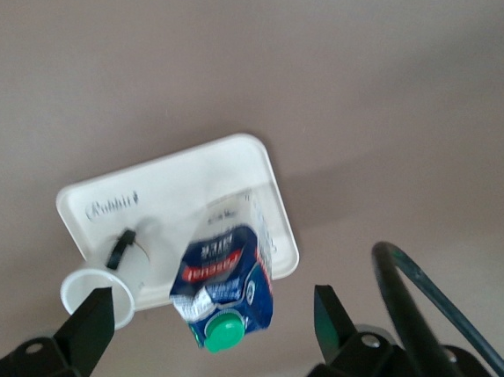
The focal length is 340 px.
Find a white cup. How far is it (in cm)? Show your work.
Location: (125, 280)
Edges: (77, 269), (139, 291)
Span in pixels = sqrt((139 - 77)^2 + (291 - 269)^2) = 66 px
True span: about 8.3 cm
Depth = focal length * true span / span in pixels = 340 * 8.3 / 66 = 42.8 cm
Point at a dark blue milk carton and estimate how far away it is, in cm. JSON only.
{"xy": [221, 289], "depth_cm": 26.7}
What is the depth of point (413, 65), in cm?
39.0
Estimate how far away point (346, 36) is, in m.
0.384
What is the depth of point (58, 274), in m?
0.533
